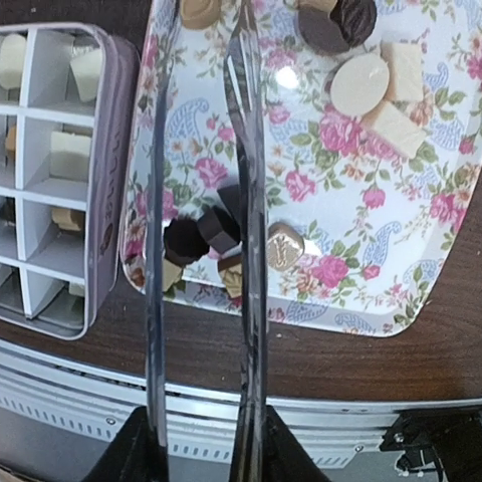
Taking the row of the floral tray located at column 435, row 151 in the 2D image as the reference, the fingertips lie below it.
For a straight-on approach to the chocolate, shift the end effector 0.08 m right and 0.10 m up.
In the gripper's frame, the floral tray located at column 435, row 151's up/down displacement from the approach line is 0.07 m up.
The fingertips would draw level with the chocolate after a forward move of 0.11 m.
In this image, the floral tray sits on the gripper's right.
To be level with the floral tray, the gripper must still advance 0.12 m.
